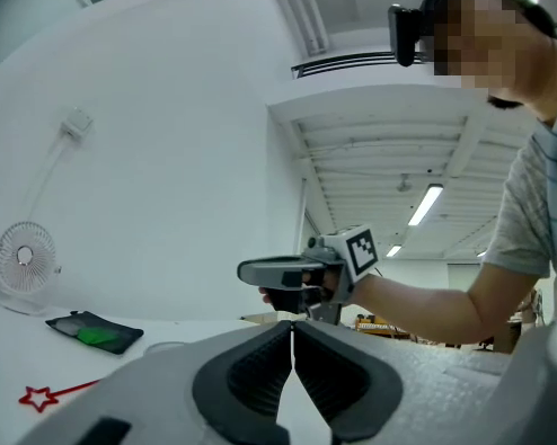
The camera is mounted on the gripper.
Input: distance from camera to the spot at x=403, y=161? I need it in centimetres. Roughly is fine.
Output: Roughly 182 cm.
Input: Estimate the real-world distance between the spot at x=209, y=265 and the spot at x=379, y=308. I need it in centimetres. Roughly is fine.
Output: Roughly 77 cm.
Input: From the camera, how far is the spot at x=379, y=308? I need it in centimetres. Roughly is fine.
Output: Roughly 21 cm.
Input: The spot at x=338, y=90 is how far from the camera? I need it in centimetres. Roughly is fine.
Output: Roughly 113 cm.
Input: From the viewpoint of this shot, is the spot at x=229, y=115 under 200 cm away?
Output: Yes.
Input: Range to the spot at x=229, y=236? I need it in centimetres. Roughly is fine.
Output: Roughly 95 cm.
